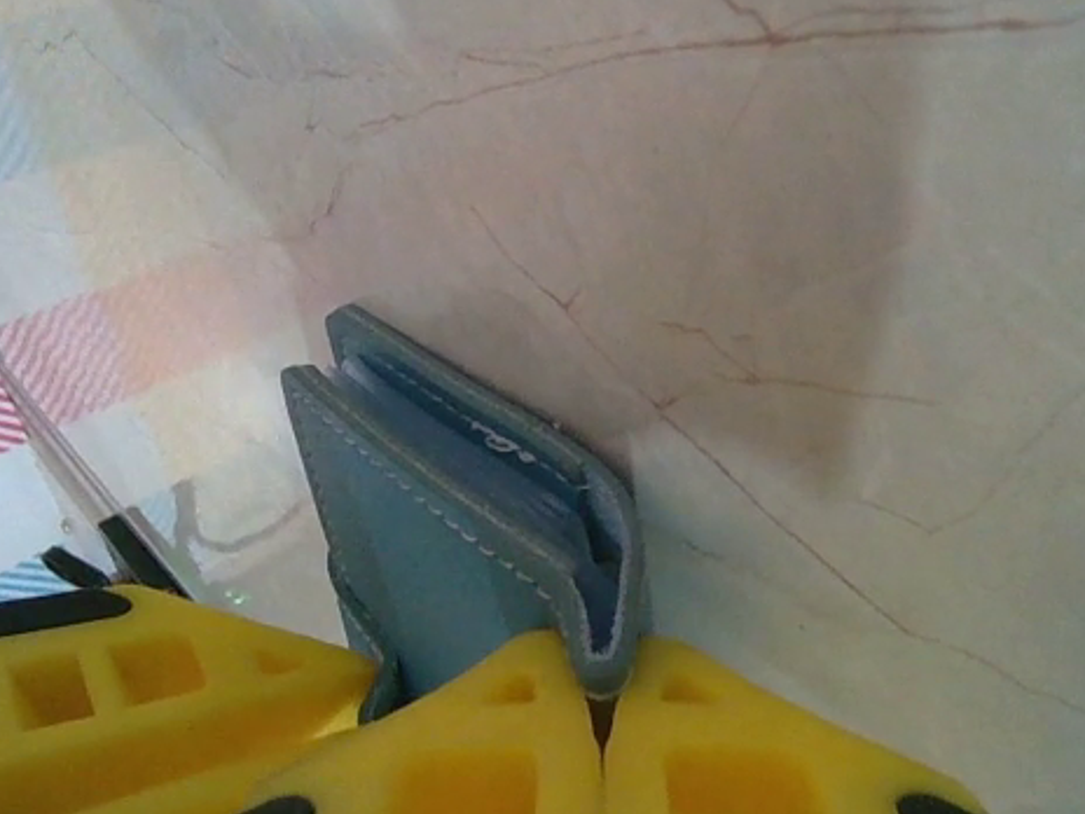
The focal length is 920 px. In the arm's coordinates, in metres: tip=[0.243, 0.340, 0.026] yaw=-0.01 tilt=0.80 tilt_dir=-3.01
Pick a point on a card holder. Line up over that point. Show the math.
Card holder: pixel (475, 527)
Going straight down, the gripper lands at: (701, 612)
Error right in the image ≈ -0.017 m
Error up in the image ≈ 0.013 m
Image right, in the arm's axes = (cos(yaw), sin(yaw)) = (cos(-0.01), sin(-0.01)) = (1.000, -0.010)
Image up, in the arm's axes = (-sin(yaw), cos(yaw)) = (0.010, 1.000)
Move = error right · image right + error up · image up = -0.017 · (1.000, -0.010) + 0.013 · (0.010, 1.000) = (-0.017, 0.013) m
Goal = tip + move = (0.243, 0.340) + (-0.017, 0.013) = (0.226, 0.353) m
Length of the move = √((-0.017)² + 0.013²) = 0.021 m
Lined up before the move (within 0.02 m)? 0.021 ≥ 0.02, so no
